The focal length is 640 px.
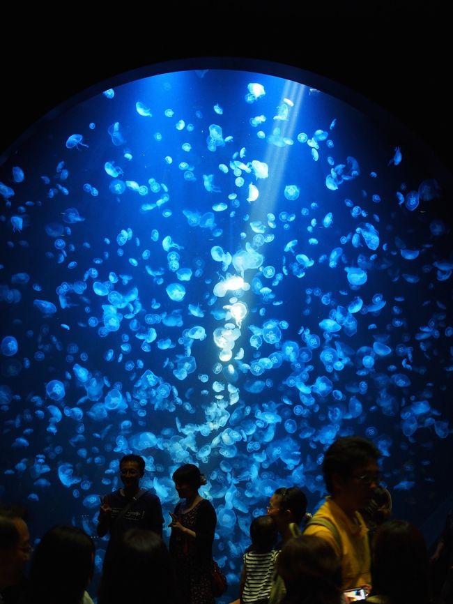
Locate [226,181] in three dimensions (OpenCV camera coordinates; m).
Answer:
(0.00, -1.68, 8.91)

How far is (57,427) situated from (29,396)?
514mm

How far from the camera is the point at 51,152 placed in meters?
8.20

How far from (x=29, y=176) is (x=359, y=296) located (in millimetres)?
4529

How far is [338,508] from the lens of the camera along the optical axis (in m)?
2.25

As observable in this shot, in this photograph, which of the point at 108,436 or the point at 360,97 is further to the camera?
the point at 108,436

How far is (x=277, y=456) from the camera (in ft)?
28.1

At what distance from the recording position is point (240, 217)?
883 centimetres

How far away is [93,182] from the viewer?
28.1ft

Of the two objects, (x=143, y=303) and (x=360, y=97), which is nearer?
(x=360, y=97)

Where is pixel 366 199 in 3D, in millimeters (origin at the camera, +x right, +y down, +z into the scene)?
(1837, -1352, 8406)

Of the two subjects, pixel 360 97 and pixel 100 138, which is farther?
pixel 100 138

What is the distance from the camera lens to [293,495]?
3.00 m

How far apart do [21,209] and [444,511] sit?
611 centimetres

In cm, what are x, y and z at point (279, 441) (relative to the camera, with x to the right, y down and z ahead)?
(72, 188, 863)

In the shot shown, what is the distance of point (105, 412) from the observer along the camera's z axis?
27.4 ft

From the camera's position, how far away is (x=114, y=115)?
28.5 ft

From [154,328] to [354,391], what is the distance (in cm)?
281

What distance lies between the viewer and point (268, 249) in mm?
8836

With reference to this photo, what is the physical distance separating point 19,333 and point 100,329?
103 centimetres

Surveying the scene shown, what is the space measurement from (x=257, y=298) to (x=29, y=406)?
3.25 metres
